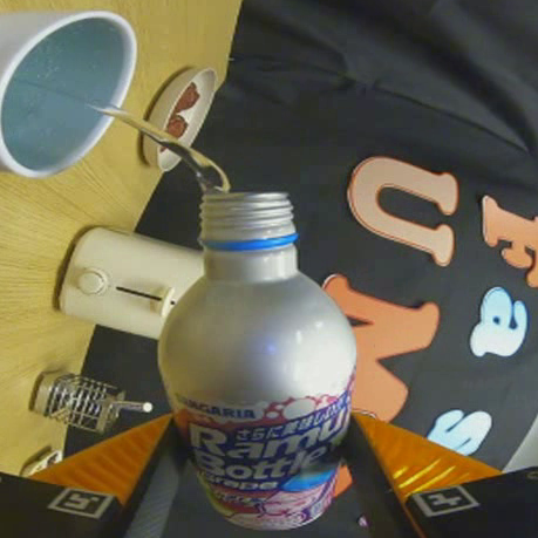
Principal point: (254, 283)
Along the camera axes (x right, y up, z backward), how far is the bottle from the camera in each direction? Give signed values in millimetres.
(0, -16, -103)
